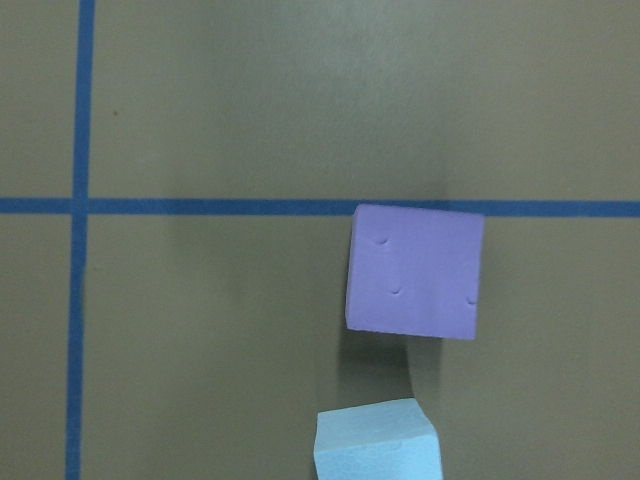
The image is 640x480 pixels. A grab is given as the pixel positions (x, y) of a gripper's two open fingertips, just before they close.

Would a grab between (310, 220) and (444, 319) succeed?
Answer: No

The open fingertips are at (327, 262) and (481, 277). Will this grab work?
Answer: Yes

